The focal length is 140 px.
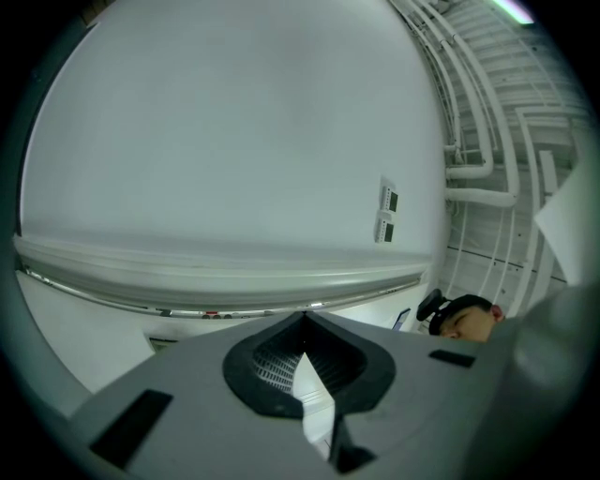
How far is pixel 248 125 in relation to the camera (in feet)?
0.766

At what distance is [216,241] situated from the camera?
9.78 inches

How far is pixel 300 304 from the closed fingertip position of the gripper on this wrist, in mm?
242

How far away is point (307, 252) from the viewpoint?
33.4 cm

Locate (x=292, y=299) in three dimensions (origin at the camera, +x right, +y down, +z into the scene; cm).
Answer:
(-2.8, 14.5, 32.3)

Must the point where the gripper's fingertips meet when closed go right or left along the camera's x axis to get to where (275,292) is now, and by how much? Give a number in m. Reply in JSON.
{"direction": "left", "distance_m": 0.074}

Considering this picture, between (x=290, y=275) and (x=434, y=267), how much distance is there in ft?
3.433

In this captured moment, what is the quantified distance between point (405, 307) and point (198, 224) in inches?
36.02

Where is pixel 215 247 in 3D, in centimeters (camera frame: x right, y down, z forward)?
(-17.4, 1.7, 24.8)

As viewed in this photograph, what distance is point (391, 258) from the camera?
1.605ft

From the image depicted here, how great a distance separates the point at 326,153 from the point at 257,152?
169mm

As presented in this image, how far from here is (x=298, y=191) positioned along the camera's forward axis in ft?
0.998

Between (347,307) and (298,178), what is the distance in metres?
0.374

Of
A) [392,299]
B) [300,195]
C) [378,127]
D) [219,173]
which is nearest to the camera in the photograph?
[219,173]

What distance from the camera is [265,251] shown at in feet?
0.959

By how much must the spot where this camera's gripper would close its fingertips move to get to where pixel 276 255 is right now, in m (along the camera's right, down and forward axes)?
(-0.070, -0.018, 0.192)

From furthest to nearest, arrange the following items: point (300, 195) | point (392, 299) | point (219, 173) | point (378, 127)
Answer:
point (392, 299)
point (378, 127)
point (300, 195)
point (219, 173)

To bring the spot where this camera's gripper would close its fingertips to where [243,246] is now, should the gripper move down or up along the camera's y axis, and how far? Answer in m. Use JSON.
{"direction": "up", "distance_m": 0.040}

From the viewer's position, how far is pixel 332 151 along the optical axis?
32.2 centimetres

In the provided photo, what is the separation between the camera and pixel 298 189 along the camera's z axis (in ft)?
0.995

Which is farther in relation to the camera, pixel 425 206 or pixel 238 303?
pixel 425 206

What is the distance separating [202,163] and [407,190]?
0.672 metres

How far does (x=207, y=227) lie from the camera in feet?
0.782

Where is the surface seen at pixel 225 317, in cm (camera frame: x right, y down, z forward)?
(-16.2, 16.0, 24.5)

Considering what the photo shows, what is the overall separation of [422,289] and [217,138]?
113.4cm

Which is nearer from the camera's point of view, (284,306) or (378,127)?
(284,306)

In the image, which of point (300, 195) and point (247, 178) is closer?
point (247, 178)
